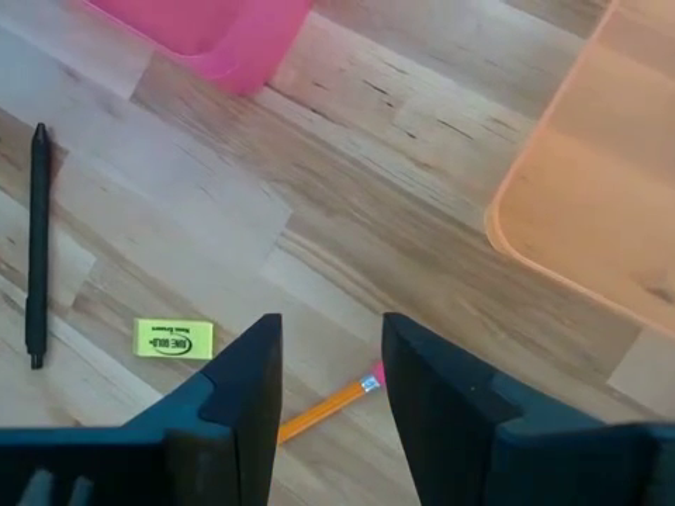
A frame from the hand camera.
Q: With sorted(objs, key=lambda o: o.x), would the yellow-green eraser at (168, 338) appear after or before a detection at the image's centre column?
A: Before.
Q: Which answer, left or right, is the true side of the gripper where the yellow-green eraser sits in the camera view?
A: Left.
